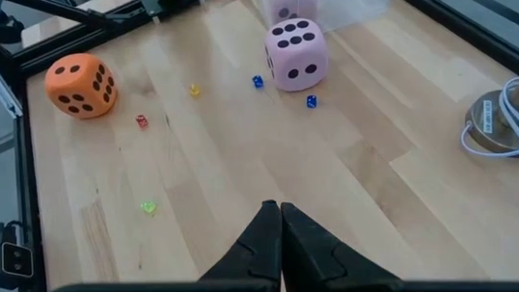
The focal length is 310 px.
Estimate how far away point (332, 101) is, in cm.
47.7
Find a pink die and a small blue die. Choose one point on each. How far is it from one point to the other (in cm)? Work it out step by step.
Pink die: pixel (295, 44), depth ≈ 44.0 cm
Small blue die: pixel (313, 100), depth ≈ 47.2 cm
Difference across the image ≈ 7.9 cm
Depth difference = 47.2 - 44.0 = 3.2 cm
Distance = sqrt(difference across the image^2 + depth difference^2) = sqrt(7.9^2 + 3.2^2) = 8.5 cm
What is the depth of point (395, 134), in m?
0.43
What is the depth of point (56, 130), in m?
0.55
